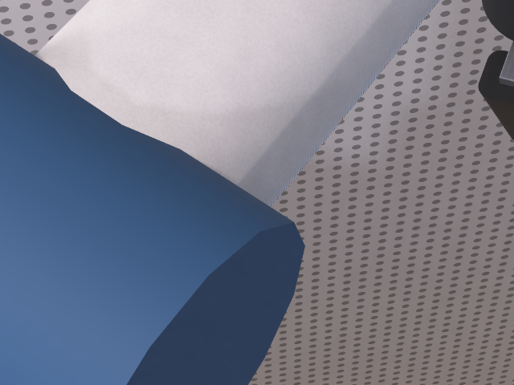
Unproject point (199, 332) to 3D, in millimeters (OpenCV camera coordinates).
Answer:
(-14, 33, 461)

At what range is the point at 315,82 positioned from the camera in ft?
1.723

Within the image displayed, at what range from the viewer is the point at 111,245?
0.447m

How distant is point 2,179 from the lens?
1.493ft

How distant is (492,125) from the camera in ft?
4.206

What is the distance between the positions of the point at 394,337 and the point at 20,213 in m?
1.129

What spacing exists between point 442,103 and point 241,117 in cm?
75.3

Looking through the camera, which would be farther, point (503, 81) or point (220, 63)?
point (503, 81)

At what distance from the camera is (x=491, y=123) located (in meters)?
1.280

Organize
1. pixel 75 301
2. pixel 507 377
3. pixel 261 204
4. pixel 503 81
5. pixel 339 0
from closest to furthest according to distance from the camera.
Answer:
pixel 75 301, pixel 261 204, pixel 339 0, pixel 503 81, pixel 507 377

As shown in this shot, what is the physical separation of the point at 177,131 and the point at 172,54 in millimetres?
23

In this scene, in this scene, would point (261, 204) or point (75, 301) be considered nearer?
point (75, 301)

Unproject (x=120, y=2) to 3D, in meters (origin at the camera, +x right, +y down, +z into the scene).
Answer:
(-0.036, -0.051, 0.518)

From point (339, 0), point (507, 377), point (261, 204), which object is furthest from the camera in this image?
point (507, 377)

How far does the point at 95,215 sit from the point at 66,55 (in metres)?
0.068

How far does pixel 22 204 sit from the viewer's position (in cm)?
45.2

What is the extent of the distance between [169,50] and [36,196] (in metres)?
0.068

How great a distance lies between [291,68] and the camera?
20.42 inches

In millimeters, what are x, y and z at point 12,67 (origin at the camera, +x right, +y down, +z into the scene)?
(-60, -31, 482)

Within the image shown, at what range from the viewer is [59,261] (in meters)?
0.445

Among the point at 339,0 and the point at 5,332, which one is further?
the point at 339,0

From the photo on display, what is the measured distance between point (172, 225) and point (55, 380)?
0.045m

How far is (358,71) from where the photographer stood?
1.790 ft
